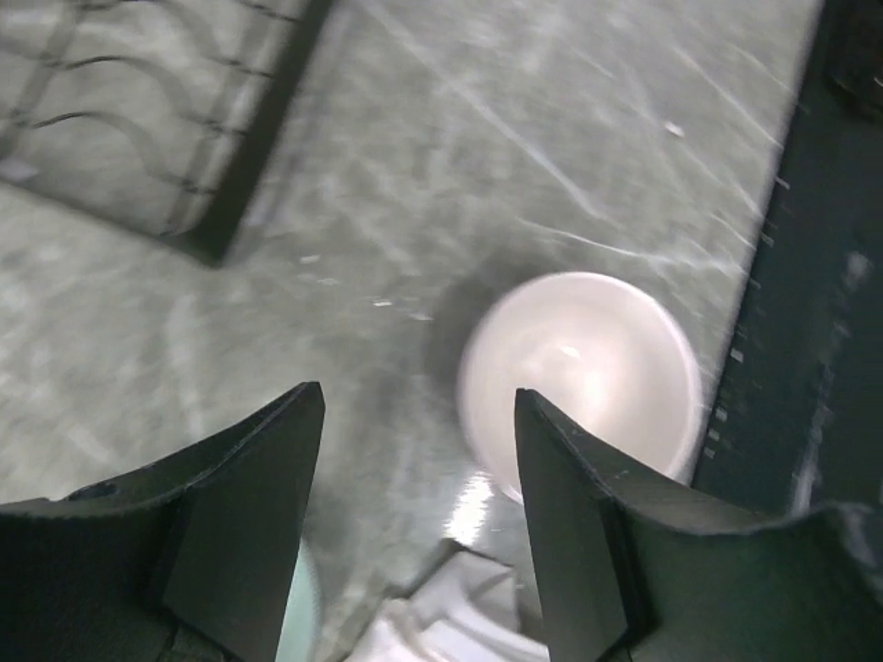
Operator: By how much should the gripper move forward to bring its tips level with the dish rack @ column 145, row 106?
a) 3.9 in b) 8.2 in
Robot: b
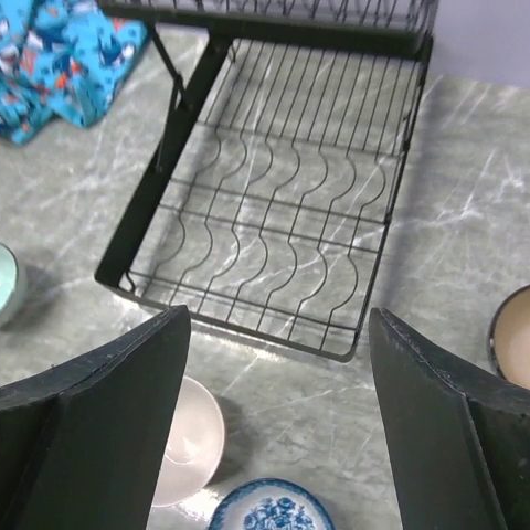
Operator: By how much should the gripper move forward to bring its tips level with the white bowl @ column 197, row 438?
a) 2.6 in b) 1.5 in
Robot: a
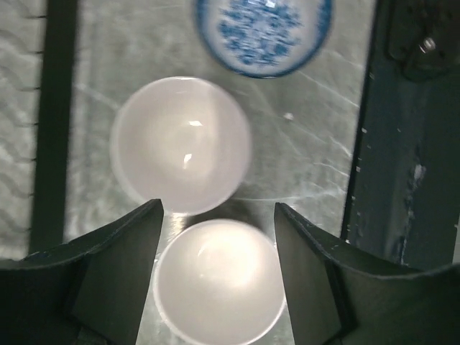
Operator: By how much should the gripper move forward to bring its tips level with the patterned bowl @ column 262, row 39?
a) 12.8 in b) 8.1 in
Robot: b
